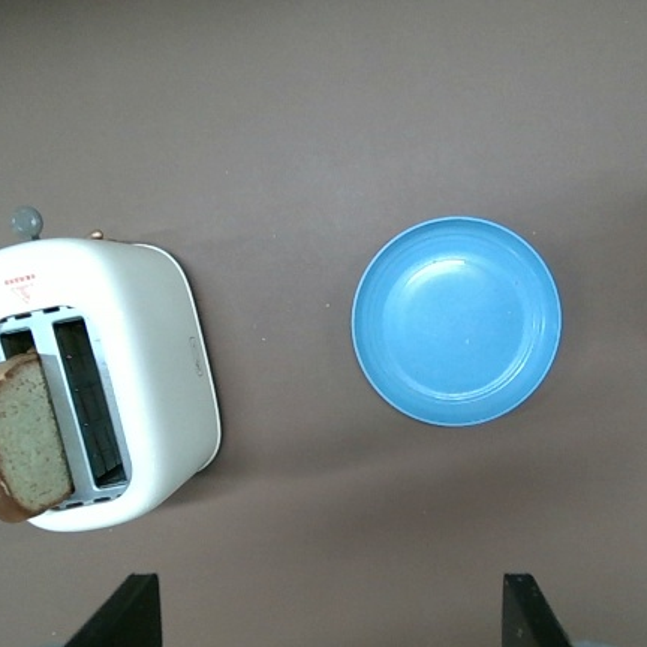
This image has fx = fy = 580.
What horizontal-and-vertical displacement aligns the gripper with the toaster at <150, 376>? left 15.8 cm; up 2.9 cm
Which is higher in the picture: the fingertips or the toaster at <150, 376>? the toaster at <150, 376>
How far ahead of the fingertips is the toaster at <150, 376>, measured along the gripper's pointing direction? 28.2 cm
